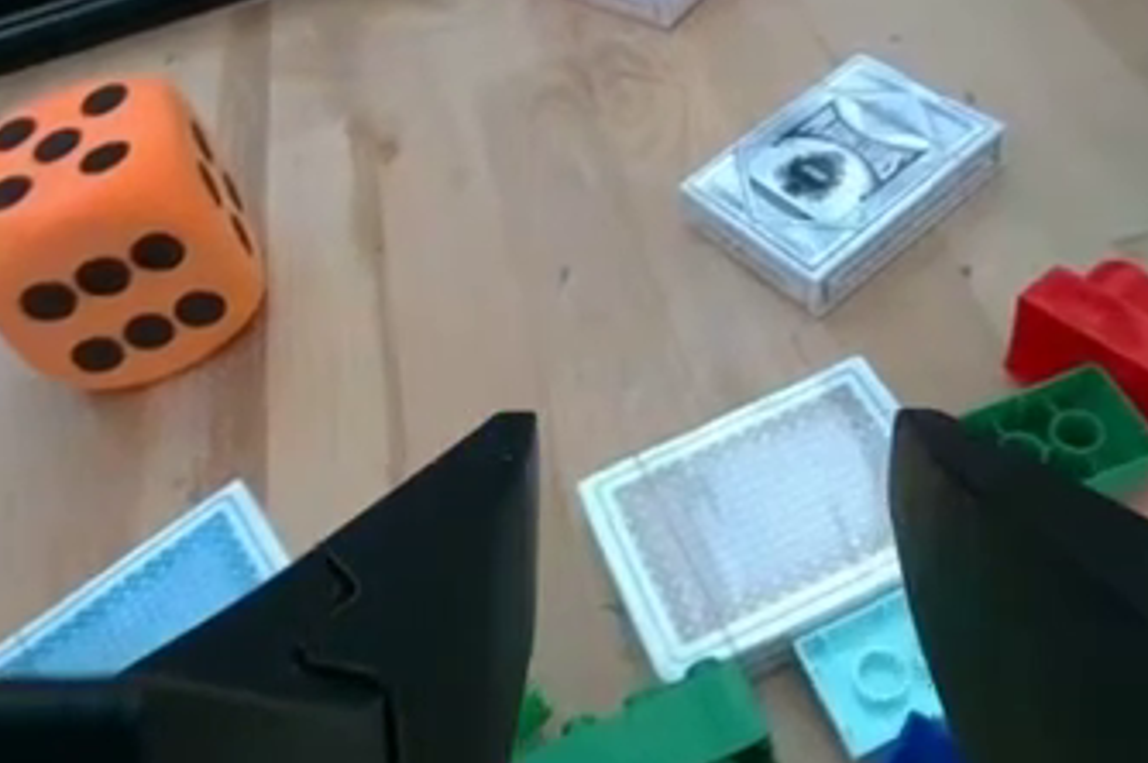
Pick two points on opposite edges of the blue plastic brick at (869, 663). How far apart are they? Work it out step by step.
Physical size ≈ 2.8 cm
Edge pixels: (846, 617), (902, 728)
Size in pixels = √((902 − 846)² + (728 − 617)²) = 124 px
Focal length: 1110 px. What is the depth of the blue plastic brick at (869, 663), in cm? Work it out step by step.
Distance from the camera = focal length × physical size ÷ size in pixels = 1110 × 2.8 ÷ 124 = 25.1 cm
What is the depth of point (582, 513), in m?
0.325
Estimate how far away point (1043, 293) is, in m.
0.305
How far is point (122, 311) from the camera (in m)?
0.368
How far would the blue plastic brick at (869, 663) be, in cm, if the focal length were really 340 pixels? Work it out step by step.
Distance from the camera = focal length × physical size ÷ size in pixels = 340 × 2.8 ÷ 124 = 7.7 cm
